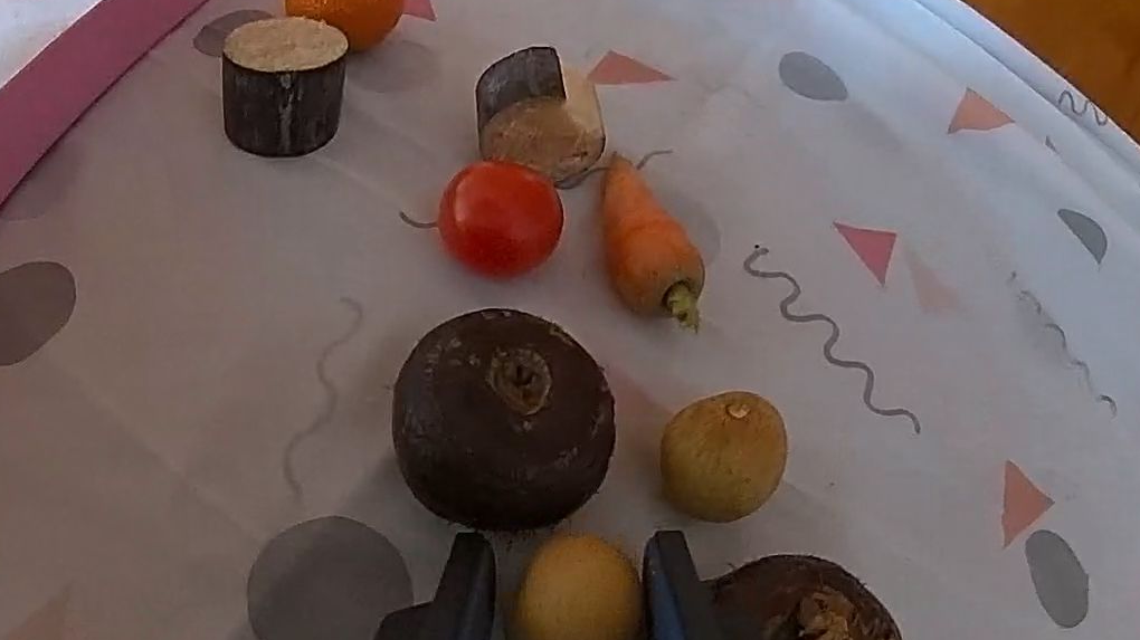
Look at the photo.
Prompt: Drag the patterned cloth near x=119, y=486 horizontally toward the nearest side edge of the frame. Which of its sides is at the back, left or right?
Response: Right

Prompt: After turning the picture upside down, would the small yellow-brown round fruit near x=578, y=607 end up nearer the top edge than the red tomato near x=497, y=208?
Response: Yes

